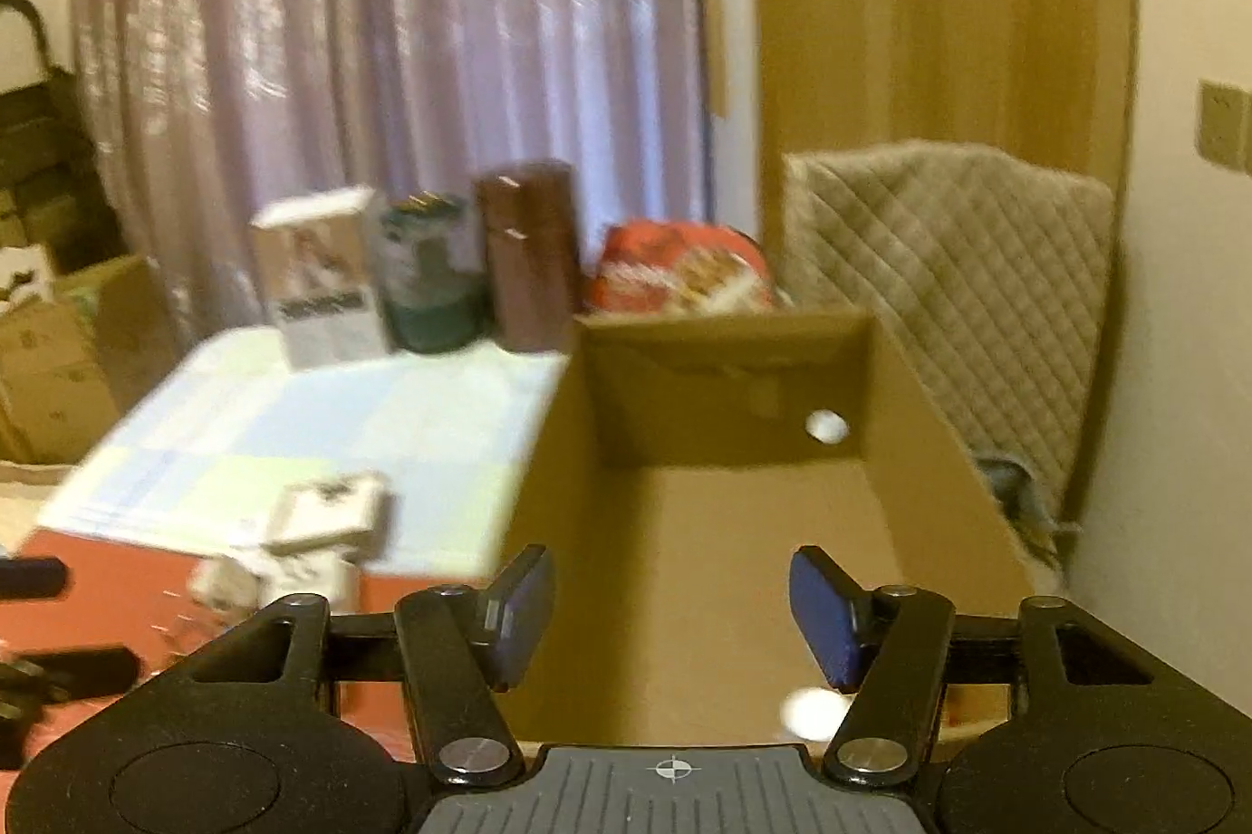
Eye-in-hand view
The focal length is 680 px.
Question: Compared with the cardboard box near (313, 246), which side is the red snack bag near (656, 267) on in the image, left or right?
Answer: right

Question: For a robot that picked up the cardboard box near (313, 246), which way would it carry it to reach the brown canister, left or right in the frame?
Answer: right

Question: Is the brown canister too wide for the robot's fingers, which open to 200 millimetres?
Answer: no

